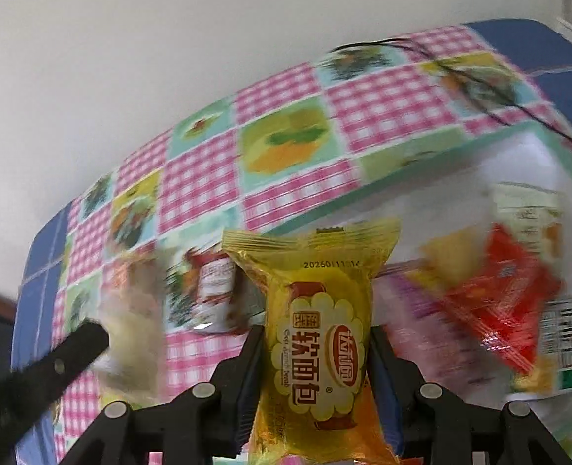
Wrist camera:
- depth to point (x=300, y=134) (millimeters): 330
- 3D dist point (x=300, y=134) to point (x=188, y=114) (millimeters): 233
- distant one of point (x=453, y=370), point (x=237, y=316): point (x=237, y=316)
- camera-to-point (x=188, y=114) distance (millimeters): 456
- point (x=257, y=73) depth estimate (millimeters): 418
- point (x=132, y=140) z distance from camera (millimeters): 474
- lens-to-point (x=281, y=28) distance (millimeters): 364
